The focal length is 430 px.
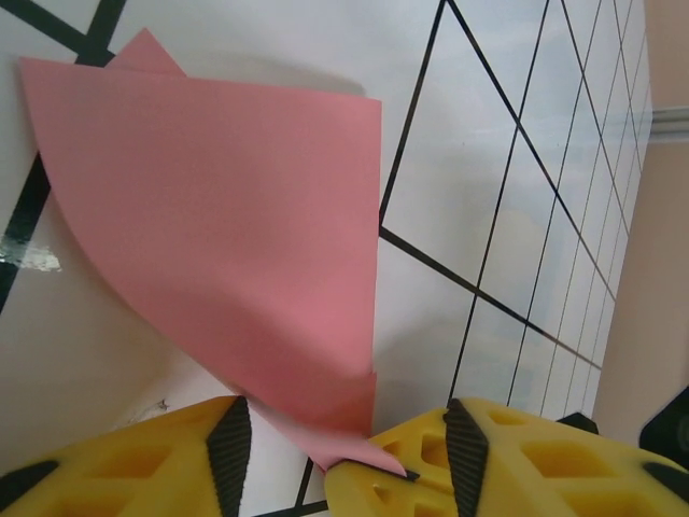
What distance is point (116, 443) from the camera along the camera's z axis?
0.227 ft

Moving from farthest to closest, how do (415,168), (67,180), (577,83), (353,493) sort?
(577,83)
(415,168)
(353,493)
(67,180)

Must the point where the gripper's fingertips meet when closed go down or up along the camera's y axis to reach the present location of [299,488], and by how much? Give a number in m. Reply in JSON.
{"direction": "down", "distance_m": 0.042}

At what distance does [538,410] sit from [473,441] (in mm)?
337

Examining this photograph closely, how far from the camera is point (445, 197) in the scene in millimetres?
189

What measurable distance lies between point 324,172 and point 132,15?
2.45 inches

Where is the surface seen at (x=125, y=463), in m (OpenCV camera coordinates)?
(-0.036, 0.034, 0.070)

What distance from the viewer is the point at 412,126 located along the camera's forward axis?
0.162 metres

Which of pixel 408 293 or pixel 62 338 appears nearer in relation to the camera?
pixel 62 338

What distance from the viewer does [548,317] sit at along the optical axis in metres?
0.345

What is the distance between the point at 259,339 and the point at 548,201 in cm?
26.0

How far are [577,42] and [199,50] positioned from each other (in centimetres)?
31.6

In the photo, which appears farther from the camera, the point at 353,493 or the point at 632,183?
the point at 632,183

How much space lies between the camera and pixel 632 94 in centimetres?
49.9

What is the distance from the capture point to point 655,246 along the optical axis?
2.207 feet

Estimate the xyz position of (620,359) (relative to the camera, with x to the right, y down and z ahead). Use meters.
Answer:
(0.430, 0.152, 0.652)

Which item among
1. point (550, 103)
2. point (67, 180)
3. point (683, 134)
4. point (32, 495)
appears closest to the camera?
point (32, 495)

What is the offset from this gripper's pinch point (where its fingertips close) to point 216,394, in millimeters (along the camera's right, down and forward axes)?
(-34, 1, 17)

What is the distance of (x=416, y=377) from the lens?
0.625 ft

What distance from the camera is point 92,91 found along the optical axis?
80 millimetres

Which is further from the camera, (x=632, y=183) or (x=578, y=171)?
(x=632, y=183)

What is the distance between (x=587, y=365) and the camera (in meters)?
0.509

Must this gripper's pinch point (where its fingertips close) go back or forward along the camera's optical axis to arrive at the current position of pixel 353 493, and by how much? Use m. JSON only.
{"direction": "forward", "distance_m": 0.029}

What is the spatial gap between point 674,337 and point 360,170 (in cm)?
70.1

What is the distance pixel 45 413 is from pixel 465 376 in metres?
0.199

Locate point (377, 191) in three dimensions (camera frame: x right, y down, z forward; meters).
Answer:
(0.012, -0.024, 0.149)

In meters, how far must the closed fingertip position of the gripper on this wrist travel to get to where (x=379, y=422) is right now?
0.087
